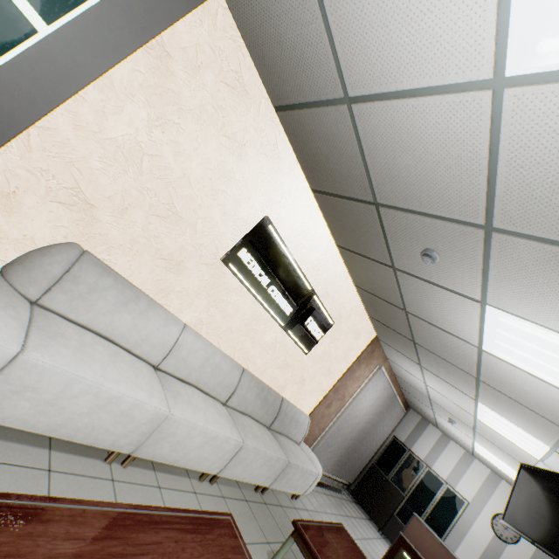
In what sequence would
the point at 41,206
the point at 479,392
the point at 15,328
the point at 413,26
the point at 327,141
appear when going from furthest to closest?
the point at 479,392 > the point at 327,141 > the point at 41,206 > the point at 15,328 > the point at 413,26

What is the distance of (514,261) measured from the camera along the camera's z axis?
2.10 metres

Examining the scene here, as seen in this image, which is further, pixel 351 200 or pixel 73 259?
pixel 351 200

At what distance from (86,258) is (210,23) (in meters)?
2.16

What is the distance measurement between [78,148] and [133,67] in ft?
2.40

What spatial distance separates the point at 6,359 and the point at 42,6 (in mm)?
2206

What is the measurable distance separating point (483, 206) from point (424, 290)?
1.53m

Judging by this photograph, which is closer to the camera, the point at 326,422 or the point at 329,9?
the point at 329,9

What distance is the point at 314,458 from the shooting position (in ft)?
17.4

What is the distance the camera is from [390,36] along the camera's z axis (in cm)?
158

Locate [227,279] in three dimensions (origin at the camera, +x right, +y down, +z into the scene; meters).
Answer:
(-0.61, -0.01, 3.30)

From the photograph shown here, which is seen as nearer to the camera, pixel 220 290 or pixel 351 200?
pixel 351 200

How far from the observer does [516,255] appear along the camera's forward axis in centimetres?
205

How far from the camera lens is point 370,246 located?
3459 millimetres

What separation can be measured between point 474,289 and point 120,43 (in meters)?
3.54

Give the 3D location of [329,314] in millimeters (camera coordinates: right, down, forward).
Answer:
(856, 588, 4766)

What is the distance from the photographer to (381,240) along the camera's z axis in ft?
10.5

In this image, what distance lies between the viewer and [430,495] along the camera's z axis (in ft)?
24.6

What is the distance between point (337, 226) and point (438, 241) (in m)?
1.39

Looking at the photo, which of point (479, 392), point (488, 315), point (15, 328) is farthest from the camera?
point (479, 392)

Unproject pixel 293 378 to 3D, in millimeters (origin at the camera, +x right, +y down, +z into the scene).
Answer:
(235, 1724, 4859)

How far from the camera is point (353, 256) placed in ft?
13.1

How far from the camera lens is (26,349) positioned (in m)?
1.64
